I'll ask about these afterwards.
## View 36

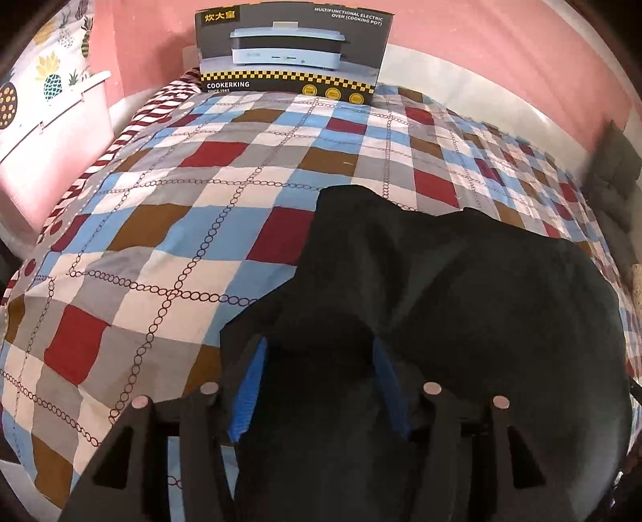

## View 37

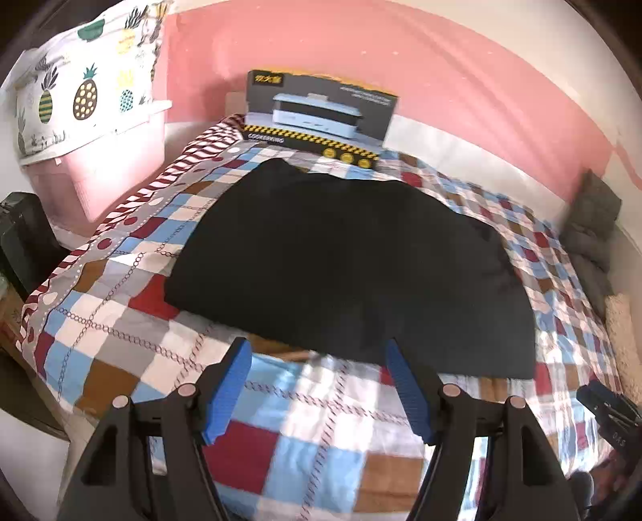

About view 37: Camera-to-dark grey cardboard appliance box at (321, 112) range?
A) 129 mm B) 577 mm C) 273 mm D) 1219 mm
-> B
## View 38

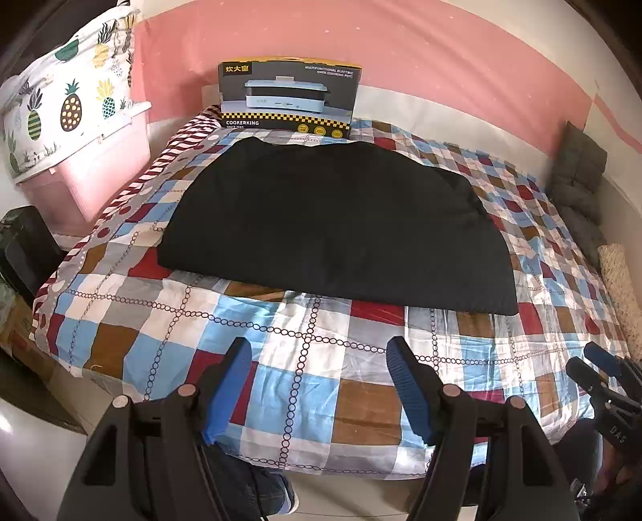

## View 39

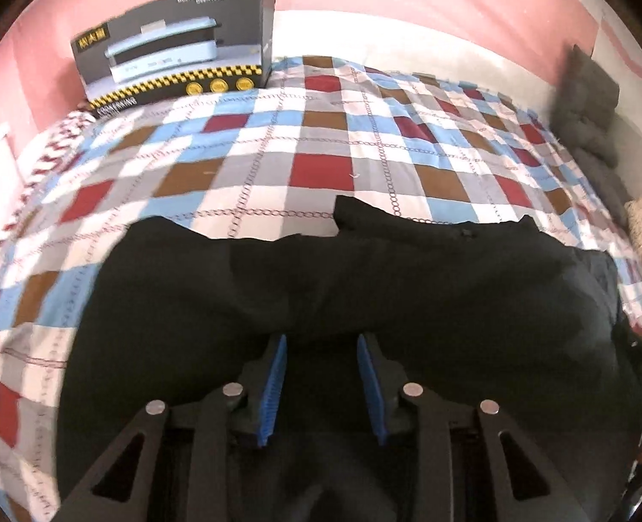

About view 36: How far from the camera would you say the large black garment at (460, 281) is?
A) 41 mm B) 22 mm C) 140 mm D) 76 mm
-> C
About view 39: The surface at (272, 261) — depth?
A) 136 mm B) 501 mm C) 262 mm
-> A
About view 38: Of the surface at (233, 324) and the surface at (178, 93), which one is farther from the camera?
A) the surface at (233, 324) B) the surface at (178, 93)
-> B
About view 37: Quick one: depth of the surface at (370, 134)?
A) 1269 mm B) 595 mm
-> B
